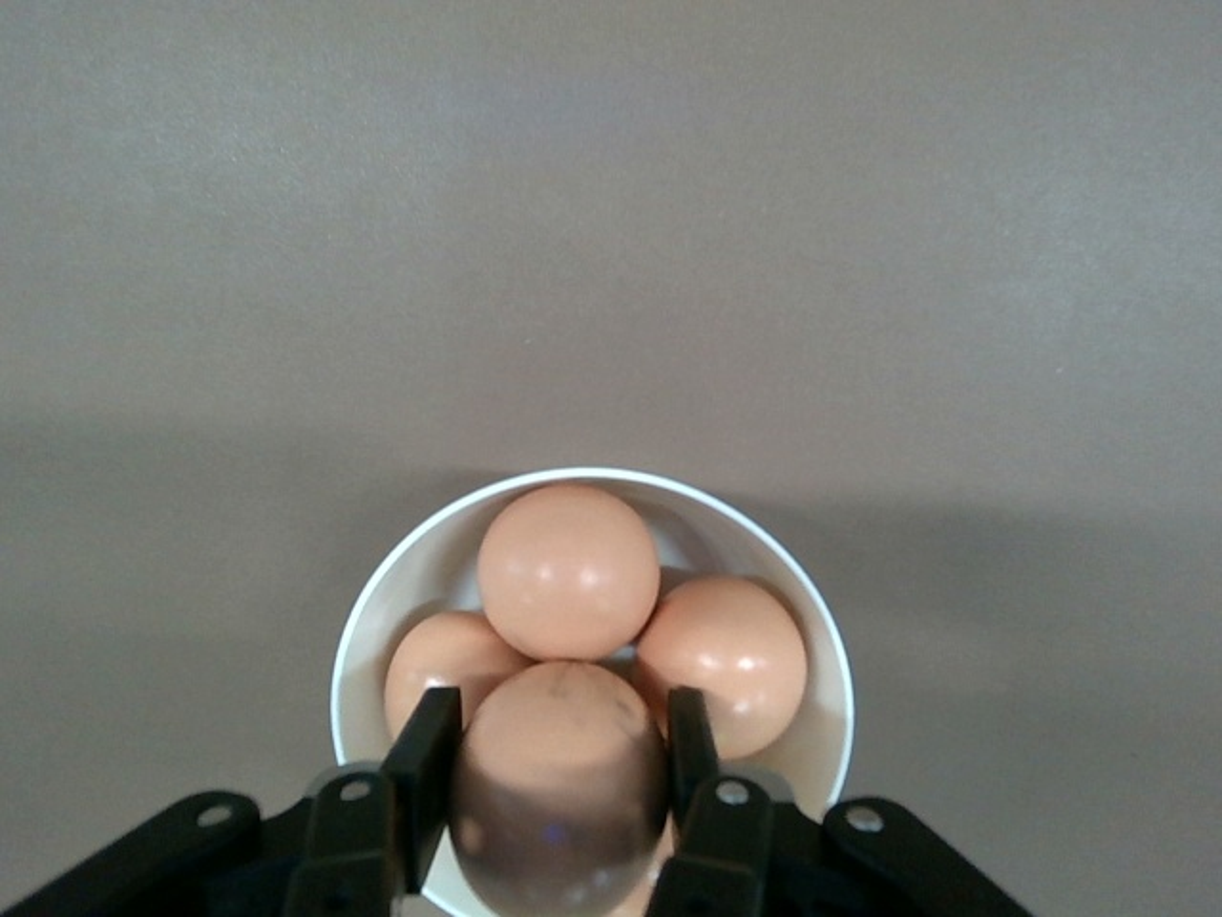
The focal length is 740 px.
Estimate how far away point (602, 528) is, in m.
0.156
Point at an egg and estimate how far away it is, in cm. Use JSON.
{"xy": [566, 568], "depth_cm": 15.2}
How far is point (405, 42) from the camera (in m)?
0.186
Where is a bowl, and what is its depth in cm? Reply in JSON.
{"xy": [701, 535], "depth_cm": 19.4}
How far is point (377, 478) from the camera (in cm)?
20.3
